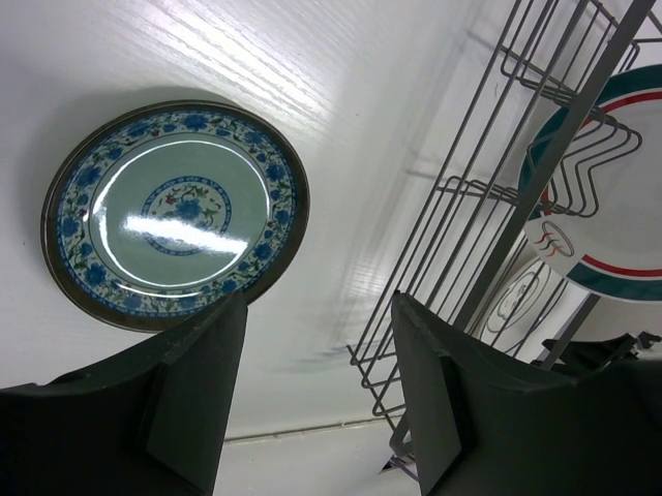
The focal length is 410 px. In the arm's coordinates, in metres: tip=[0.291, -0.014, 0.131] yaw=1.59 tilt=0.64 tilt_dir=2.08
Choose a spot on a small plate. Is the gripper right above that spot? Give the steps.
Small plate: at (176, 212)
Where the gripper would land: (203, 179)
Offset right in the picture ≈ -0.019 m
Offset up in the picture ≈ -0.017 m
Picture right, in the arm's axes = (cos(yaw), sin(yaw)) = (cos(1.59), sin(1.59)) = (-0.019, 1.000)
Picture up, in the arm's axes = (-sin(yaw), cos(yaw)) = (-1.000, -0.019)
Move = offset right × picture right + offset up × picture up = -0.019 × (-0.019, 1.000) + (-0.017) × (-1.000, -0.019) = (0.017, -0.019) m
New position = tip + move = (0.291, -0.014) + (0.017, -0.019) = (0.308, -0.033) m
Length of the move = √(0.017² + (-0.019)²) = 0.025 m
Lined up (within 0.02 m)? 0.025 ≥ 0.02, so no
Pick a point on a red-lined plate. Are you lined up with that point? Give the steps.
Red-lined plate: at (611, 217)
Where the gripper would land: (203, 179)
Offset right in the picture ≈ 0.318 m
Offset up in the picture ≈ -0.077 m
Picture right, in the arm's axes = (cos(yaw), sin(yaw)) = (cos(1.59), sin(1.59)) = (-0.019, 1.000)
Picture up, in the arm's axes = (-sin(yaw), cos(yaw)) = (-1.000, -0.019)
Move = offset right × picture right + offset up × picture up = 0.318 × (-0.019, 1.000) + (-0.077) × (-1.000, -0.019) = (0.071, 0.319) m
New position = tip + move = (0.291, -0.014) + (0.071, 0.319) = (0.362, 0.305) m
Length of the move = √(0.071² + 0.319²) = 0.327 m
Lined up (within 0.02 m)? 0.327 ≥ 0.02, so no
